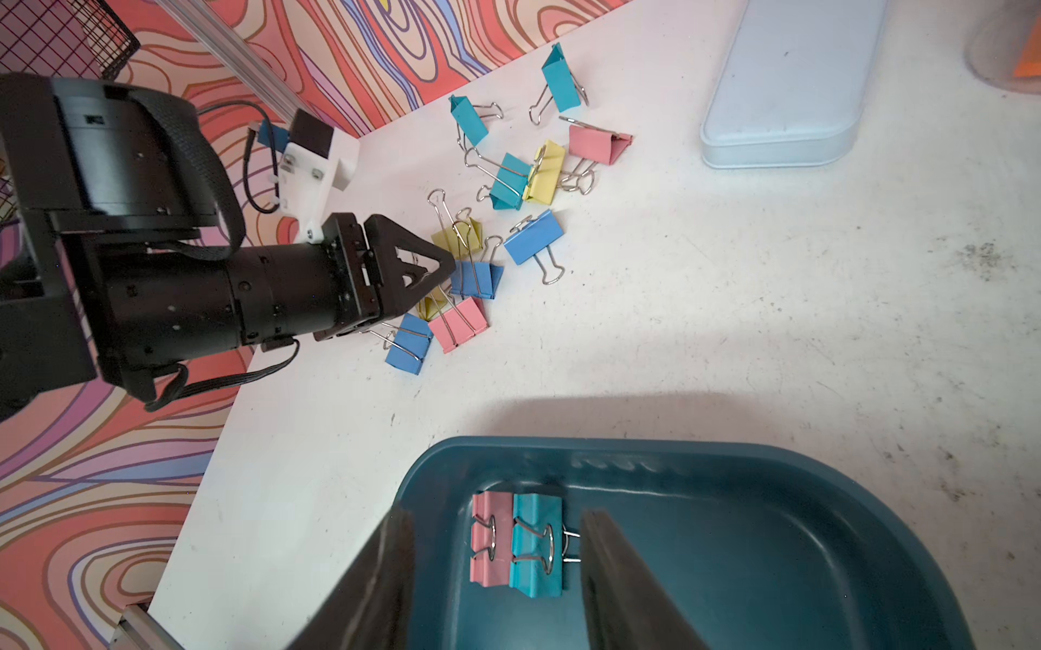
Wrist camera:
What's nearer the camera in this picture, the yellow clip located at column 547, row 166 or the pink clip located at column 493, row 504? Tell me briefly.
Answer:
The pink clip.
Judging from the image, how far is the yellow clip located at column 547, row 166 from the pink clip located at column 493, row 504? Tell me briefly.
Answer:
28.2 cm or so.
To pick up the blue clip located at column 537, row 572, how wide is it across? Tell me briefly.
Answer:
Looks like 3.2 cm.
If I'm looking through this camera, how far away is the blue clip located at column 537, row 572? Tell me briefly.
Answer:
21.5 cm from the camera.
